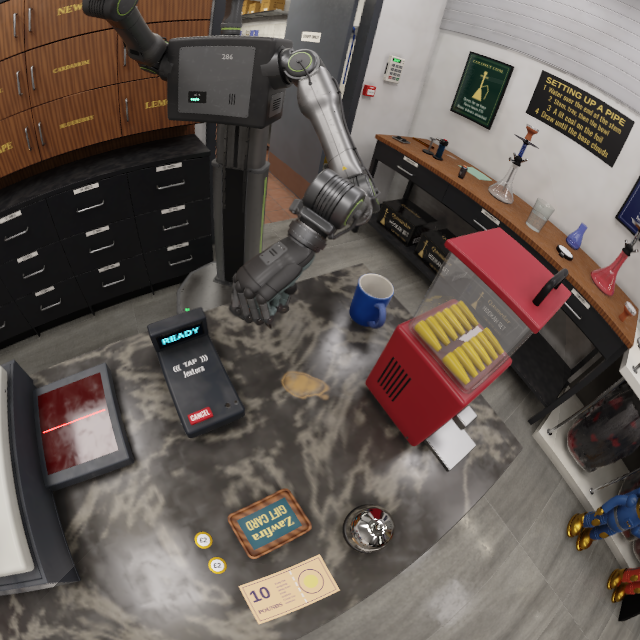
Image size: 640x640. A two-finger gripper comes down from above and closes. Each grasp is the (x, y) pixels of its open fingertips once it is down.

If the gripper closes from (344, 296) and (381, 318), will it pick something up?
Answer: No

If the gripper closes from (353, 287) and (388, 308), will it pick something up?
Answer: Yes

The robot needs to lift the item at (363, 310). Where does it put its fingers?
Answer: [[353, 288], [389, 307]]

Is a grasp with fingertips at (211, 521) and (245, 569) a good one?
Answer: No

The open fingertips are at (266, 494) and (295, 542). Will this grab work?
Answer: Yes

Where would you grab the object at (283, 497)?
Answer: [[255, 499], [278, 550]]

